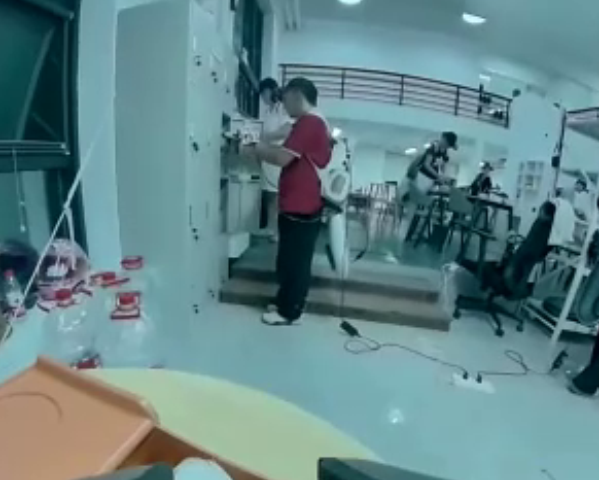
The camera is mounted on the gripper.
the point at (173, 106) camera range (m): 1.5
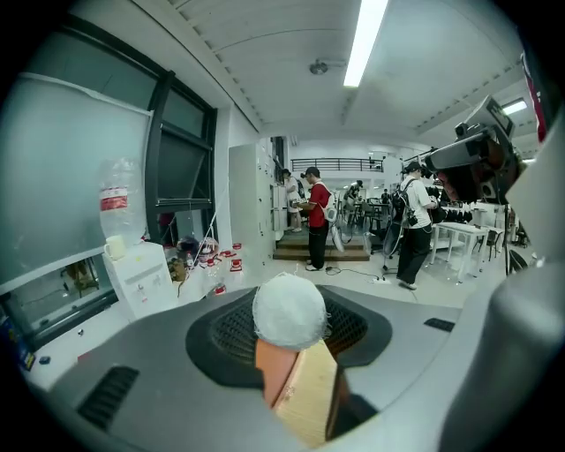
the point at (274, 236) camera range (m): 2.5
